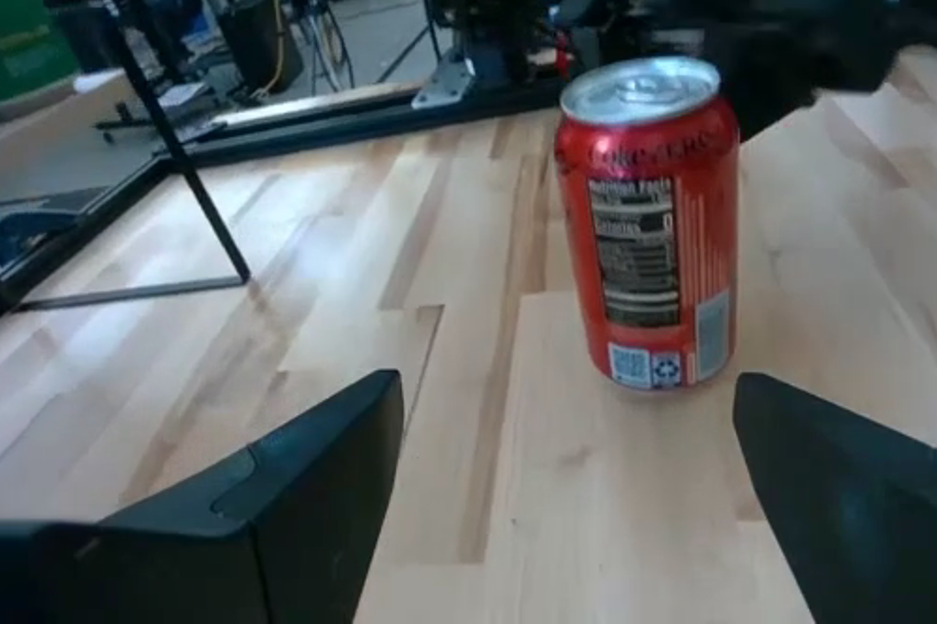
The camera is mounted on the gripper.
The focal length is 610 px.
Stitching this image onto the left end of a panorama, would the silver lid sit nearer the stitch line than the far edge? Yes.
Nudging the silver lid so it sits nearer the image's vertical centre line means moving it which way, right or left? Left.
